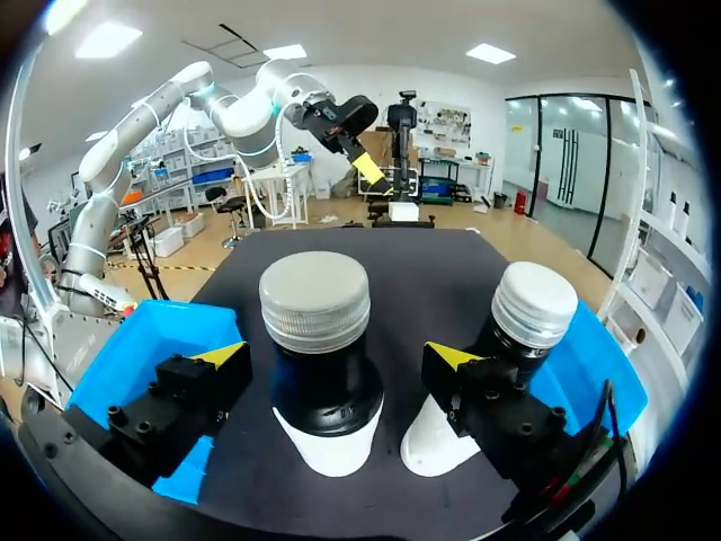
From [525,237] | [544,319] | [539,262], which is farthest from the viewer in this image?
[525,237]

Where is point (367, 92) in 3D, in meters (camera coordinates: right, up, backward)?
(0.356, 2.972, -3.359)

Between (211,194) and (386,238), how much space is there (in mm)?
2400

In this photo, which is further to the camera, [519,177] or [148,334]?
[519,177]

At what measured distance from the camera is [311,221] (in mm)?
2976

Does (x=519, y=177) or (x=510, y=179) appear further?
(x=510, y=179)

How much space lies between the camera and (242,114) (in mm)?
356

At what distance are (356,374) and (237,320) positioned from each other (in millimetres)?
307

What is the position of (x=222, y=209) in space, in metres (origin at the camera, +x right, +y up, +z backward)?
(-1.338, 0.589, -2.265)

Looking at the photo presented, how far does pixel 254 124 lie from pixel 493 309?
46.2cm

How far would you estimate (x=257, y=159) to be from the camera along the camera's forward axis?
18.01 inches

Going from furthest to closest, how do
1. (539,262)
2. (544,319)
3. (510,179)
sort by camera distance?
(510,179) > (539,262) > (544,319)

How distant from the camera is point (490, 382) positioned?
0.197 ft

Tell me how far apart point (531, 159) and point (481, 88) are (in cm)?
167.6

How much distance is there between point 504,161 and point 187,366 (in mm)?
5456

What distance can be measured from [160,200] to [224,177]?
5.579ft

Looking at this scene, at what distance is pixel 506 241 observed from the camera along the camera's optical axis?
2.419 metres

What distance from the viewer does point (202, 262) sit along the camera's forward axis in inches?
81.33

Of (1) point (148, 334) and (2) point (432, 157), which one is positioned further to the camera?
(2) point (432, 157)

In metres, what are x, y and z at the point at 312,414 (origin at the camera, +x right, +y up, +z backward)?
(-0.015, -0.066, -0.089)

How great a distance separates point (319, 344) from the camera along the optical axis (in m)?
0.074

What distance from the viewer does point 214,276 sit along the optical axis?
1.462ft

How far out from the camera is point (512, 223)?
295.6 centimetres
